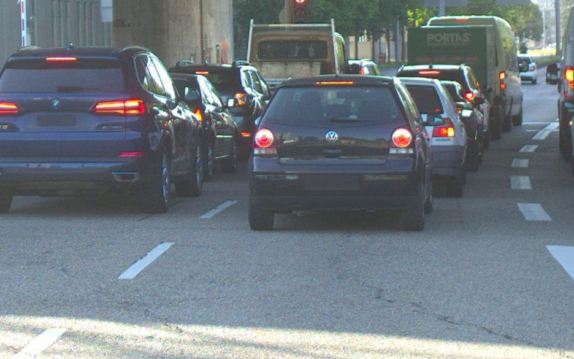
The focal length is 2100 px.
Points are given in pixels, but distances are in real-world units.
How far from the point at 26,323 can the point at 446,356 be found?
2.58 meters

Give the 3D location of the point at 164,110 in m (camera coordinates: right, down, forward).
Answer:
(-1.25, -0.69, 21.31)

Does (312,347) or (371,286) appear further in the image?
(371,286)

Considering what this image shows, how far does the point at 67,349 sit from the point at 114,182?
1018cm

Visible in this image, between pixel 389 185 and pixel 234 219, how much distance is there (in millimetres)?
2008

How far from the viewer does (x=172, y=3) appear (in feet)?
148

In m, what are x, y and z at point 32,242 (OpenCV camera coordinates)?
(-2.17, 0.53, 17.81)

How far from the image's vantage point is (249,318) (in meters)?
12.6

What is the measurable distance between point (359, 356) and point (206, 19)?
36926 millimetres

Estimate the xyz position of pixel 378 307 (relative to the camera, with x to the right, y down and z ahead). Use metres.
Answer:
(0.57, 0.79, 13.21)

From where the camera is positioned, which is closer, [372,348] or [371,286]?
[372,348]

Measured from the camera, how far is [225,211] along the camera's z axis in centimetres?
2150

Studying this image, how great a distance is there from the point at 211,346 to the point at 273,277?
367cm

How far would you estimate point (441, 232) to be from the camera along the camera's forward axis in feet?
62.0

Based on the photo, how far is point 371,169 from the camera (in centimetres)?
1895

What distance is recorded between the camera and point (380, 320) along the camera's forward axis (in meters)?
12.5

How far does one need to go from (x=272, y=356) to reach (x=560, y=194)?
46.3ft

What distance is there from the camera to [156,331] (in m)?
12.1

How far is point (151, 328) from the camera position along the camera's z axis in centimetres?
1213

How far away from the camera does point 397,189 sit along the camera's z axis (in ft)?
62.3
